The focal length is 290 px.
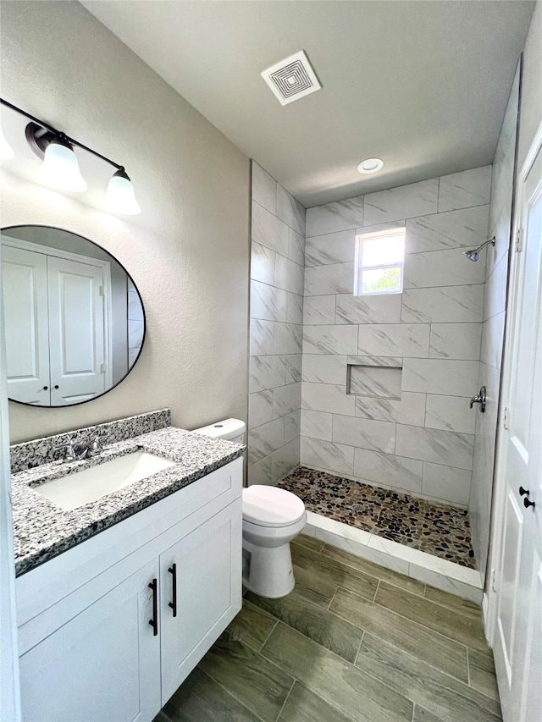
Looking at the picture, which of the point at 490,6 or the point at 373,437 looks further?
the point at 373,437

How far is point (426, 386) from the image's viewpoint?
8.23ft

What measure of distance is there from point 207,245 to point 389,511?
2.42m

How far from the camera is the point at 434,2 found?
3.80 feet

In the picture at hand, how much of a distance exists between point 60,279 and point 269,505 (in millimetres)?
1519

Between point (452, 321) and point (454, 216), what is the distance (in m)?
0.85

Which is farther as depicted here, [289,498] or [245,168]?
[245,168]

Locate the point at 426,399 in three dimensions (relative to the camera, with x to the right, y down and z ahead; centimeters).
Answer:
(134, 33, 251)

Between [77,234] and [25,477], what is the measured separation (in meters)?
0.96

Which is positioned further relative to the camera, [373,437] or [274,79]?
[373,437]

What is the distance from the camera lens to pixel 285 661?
1274mm

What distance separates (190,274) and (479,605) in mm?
2445

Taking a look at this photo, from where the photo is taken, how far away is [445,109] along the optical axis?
5.50 ft

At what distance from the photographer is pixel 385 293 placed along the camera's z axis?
2.66 m

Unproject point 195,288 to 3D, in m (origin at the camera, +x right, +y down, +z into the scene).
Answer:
(-0.46, -0.45, 1.77)

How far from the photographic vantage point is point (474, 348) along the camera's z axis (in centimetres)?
231

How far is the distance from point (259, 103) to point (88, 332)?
1586 mm

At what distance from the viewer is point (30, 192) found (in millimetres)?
1079

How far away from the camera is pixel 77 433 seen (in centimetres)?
122

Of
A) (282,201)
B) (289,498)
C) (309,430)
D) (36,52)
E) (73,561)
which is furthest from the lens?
(309,430)

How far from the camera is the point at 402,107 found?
65.6 inches

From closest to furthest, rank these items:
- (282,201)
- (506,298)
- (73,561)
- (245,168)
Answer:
(73,561) → (506,298) → (245,168) → (282,201)

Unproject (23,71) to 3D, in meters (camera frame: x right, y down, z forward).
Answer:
(-0.89, -1.04, 1.04)
